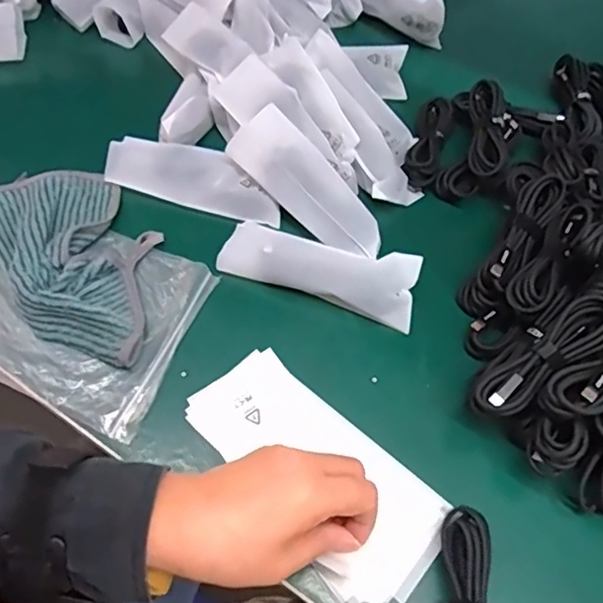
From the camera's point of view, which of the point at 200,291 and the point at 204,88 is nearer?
the point at 200,291

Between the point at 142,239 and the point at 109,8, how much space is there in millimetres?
300

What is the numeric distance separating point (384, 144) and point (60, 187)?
0.288m

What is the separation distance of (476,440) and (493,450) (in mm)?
14

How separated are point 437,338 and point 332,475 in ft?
0.548

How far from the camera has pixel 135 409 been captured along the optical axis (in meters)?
0.399

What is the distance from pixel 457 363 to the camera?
17.02 inches

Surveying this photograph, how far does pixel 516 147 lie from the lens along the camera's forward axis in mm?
538

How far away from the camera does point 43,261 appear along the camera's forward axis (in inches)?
17.42

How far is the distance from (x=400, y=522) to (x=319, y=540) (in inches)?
2.69

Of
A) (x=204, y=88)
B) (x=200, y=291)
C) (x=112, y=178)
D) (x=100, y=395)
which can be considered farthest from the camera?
(x=204, y=88)

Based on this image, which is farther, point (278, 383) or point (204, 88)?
point (204, 88)

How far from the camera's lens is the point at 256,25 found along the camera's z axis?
1.868 feet

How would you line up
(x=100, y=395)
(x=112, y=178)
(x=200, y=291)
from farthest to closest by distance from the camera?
(x=112, y=178), (x=200, y=291), (x=100, y=395)

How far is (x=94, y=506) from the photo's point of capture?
289 mm

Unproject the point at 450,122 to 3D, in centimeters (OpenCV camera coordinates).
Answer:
(14.4, -17.2, 55.0)

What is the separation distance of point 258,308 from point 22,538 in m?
0.223

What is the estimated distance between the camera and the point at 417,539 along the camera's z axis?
1.198 feet

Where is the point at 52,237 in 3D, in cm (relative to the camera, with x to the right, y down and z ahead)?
(-20.1, -5.2, 46.0)

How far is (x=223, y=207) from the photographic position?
0.492m

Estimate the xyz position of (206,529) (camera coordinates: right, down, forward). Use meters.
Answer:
(-0.048, 0.116, 0.291)

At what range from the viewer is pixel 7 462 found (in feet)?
0.985

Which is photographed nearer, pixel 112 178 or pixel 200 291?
pixel 200 291
